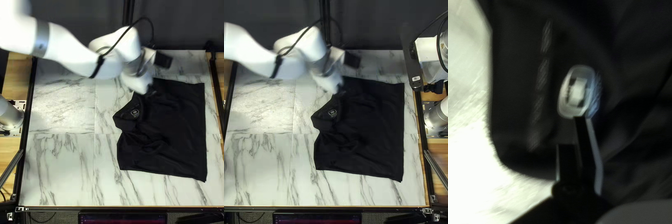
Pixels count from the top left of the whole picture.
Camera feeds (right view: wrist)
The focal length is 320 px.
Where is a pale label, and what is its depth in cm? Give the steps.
Location: (577, 91)
Edge pixels: (574, 107), (580, 77)
Size in pixels = sqrt((580 - 574)**2 + (107 - 77)**2) = 31 px
Actual size ~ 2.5 cm
Distance from the camera = focal length * actual size / size in pixels = 320 * 2.5 / 31 = 25.8 cm
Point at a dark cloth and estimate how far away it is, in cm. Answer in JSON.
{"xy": [659, 53], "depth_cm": 33.6}
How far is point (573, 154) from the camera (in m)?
0.122
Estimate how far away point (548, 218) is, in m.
0.098
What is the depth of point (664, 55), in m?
0.340
